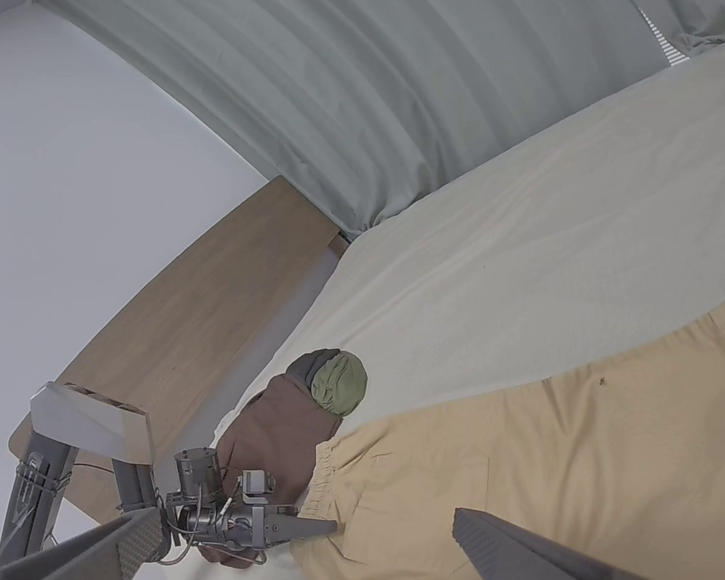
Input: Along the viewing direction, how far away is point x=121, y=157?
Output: 1.047 meters
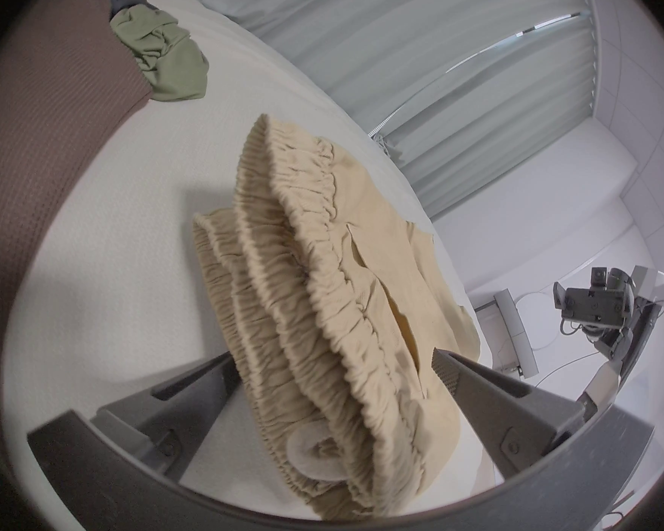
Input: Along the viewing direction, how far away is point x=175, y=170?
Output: 0.082 meters
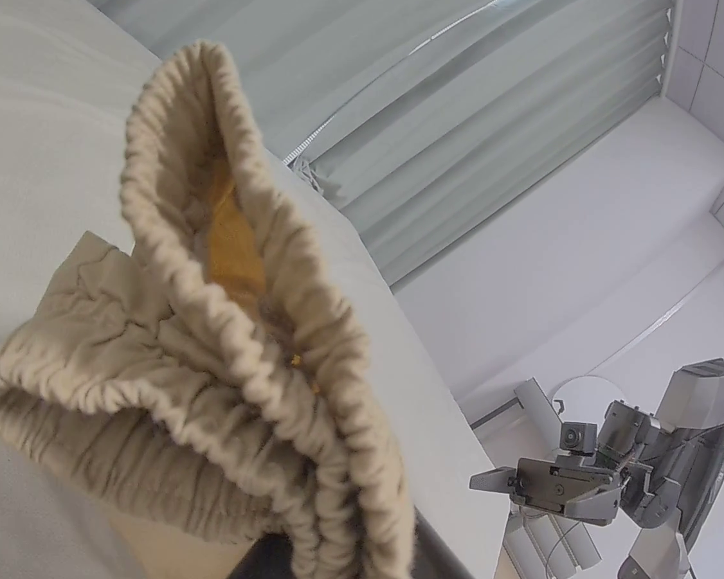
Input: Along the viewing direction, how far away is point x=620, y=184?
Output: 1.911 meters
